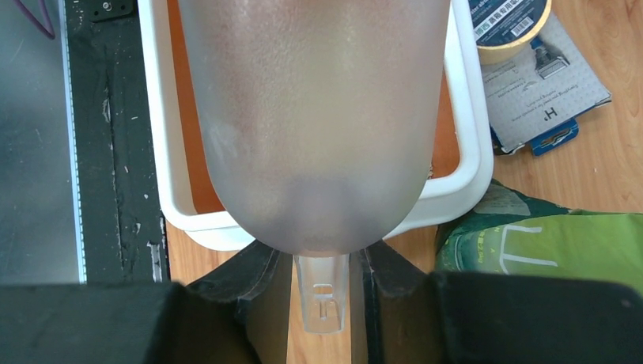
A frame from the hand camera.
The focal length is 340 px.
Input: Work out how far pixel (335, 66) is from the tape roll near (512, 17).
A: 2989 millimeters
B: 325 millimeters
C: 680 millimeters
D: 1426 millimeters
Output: B
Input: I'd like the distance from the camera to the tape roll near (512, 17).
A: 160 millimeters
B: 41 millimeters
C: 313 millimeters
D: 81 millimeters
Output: C
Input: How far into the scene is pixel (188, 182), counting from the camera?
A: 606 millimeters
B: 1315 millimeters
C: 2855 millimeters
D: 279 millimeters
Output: D
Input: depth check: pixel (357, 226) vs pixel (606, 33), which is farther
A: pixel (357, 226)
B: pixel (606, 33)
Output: B
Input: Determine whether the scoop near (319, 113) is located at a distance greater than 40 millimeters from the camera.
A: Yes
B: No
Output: A
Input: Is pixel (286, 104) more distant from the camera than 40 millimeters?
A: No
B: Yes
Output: B
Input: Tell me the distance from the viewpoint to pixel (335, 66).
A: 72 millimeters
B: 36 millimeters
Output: A
